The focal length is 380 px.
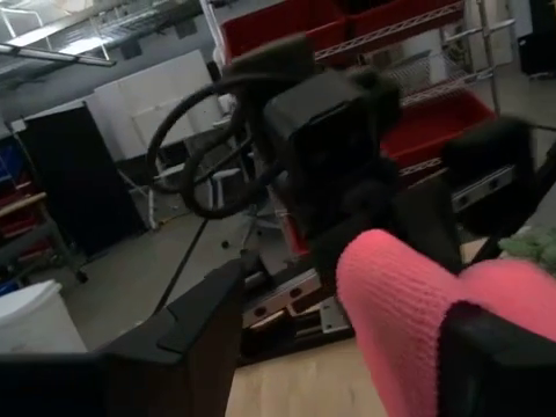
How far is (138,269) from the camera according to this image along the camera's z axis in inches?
141.28

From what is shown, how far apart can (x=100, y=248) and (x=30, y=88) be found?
2286 millimetres

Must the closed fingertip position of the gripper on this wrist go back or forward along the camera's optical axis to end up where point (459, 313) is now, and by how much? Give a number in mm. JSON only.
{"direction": "back", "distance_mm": 38}

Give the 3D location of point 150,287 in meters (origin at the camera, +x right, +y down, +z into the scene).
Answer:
(-1.053, 0.653, 3.080)

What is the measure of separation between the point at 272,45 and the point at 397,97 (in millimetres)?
85

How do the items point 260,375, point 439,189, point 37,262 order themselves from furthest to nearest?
point 37,262, point 260,375, point 439,189

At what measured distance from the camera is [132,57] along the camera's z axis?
15.471ft

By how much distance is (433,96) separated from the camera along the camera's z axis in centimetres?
187.8

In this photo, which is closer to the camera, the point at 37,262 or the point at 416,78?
the point at 416,78

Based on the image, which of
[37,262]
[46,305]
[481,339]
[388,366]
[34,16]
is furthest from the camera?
[34,16]

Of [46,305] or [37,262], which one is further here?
[37,262]

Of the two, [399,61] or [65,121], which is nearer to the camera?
[399,61]

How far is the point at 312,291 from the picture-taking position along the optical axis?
194 millimetres

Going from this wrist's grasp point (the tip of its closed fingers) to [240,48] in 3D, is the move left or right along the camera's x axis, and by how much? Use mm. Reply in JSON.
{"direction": "left", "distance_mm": 189}

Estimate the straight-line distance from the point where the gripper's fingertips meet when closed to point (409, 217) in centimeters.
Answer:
8.0

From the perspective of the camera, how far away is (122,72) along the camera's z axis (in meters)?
4.74

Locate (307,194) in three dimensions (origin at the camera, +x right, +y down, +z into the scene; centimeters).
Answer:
(1.5, -0.7, 19.2)

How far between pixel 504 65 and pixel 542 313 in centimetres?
638.3

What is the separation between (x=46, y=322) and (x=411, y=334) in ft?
7.59

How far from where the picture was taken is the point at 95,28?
4.38 meters

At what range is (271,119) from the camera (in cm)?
18.5

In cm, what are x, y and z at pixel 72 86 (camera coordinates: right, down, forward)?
(-258.9, -154.0, 471.3)

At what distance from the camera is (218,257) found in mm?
3138

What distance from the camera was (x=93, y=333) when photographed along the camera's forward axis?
2.67m

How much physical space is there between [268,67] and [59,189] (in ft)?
14.30

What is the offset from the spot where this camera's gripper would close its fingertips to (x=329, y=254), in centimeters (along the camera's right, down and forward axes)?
(1.3, 0.1, 6.3)

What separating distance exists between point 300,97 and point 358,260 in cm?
10.3
